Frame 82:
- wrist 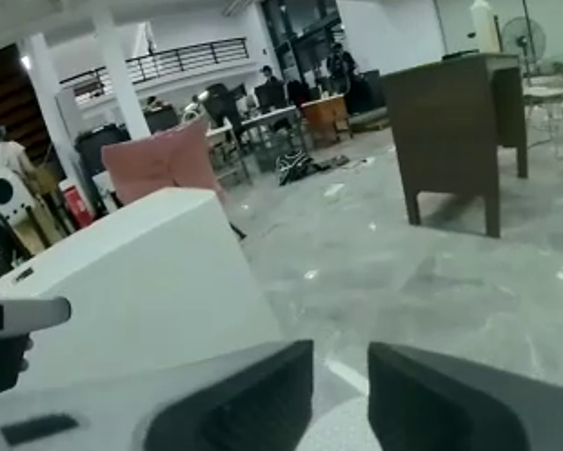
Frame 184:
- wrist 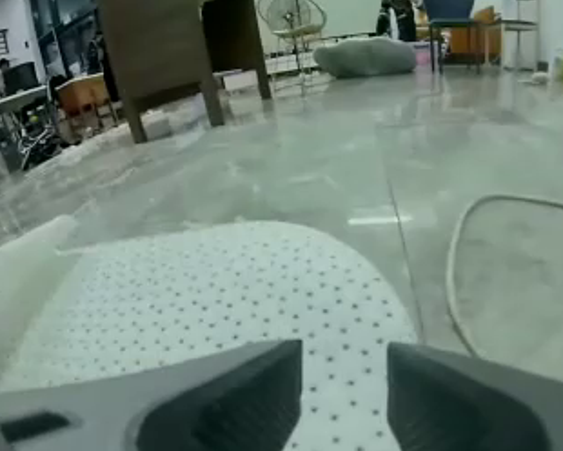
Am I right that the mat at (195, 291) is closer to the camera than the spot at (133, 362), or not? no
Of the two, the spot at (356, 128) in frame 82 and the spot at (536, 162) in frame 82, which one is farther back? the spot at (356, 128) in frame 82
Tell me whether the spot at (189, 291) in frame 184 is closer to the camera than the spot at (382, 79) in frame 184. yes
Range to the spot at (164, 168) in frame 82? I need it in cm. 147 centimetres
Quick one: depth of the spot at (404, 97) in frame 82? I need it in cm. 99 centimetres
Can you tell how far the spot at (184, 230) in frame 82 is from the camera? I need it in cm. 67 centimetres
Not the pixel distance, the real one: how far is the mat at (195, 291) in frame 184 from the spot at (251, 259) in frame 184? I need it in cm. 6 centimetres
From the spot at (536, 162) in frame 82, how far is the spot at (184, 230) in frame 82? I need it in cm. 211 centimetres
